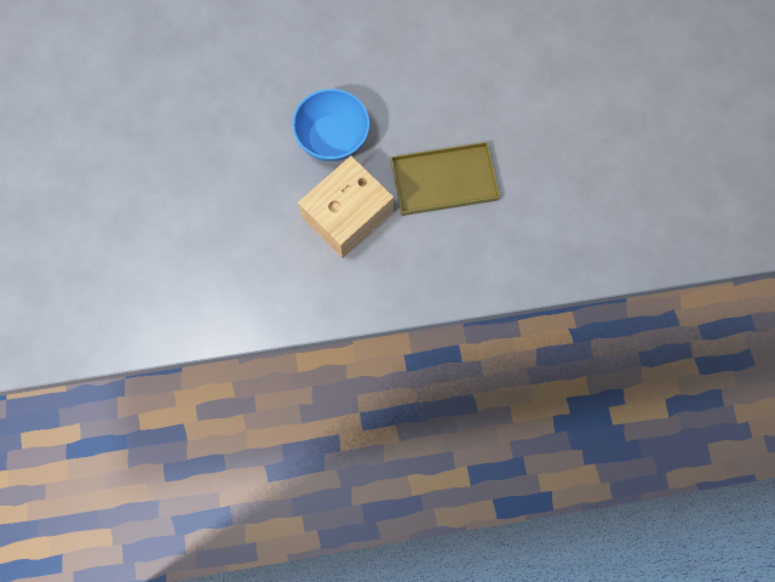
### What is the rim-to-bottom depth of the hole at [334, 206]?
about 1.0 cm

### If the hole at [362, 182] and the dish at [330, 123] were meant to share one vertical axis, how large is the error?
about 11.1 cm

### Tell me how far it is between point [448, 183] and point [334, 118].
about 20.3 cm

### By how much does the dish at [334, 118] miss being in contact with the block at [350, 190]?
about 1.0 cm

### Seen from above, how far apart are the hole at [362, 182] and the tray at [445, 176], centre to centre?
about 12.6 cm

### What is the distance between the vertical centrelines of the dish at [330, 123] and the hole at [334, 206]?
about 13.8 cm

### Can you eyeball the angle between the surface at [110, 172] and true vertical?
about 90°

